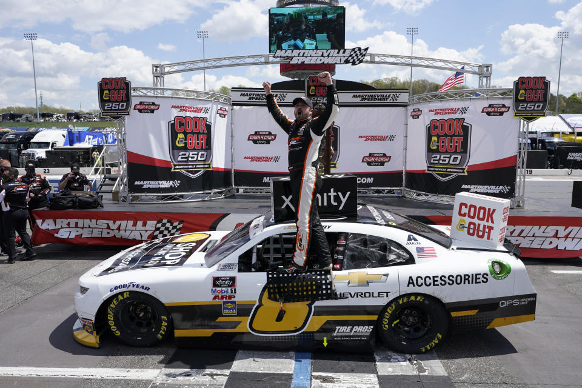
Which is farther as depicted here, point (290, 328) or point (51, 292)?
point (51, 292)

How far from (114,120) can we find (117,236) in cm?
311

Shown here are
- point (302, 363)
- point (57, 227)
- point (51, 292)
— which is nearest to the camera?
point (302, 363)

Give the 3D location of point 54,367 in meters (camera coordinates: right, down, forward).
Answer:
(-2.15, 1.58, 3.82)

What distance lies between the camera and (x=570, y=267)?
7.35 meters

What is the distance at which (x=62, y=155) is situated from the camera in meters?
22.9

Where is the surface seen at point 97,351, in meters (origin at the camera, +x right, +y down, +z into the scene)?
(-1.89, 1.54, 4.11)

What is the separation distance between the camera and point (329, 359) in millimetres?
3912

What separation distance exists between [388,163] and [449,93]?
245 cm

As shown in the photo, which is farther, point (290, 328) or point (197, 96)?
point (197, 96)

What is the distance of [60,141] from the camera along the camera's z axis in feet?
95.3

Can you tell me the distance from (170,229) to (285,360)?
4.73 m

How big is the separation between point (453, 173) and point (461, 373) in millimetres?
7053

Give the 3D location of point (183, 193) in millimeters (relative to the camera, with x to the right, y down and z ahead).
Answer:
(-2634, -7, 10344)

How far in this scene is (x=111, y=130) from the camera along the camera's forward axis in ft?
123

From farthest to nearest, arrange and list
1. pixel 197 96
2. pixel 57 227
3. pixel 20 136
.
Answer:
pixel 20 136
pixel 197 96
pixel 57 227

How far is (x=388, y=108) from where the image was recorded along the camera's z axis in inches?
446

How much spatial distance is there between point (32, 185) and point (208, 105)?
4336 mm

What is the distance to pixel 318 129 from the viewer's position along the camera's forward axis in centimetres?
390

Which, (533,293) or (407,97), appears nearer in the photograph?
(533,293)

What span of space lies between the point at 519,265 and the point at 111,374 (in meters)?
3.85

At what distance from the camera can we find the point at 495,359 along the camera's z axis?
3961mm

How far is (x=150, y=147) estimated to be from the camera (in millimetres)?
9961
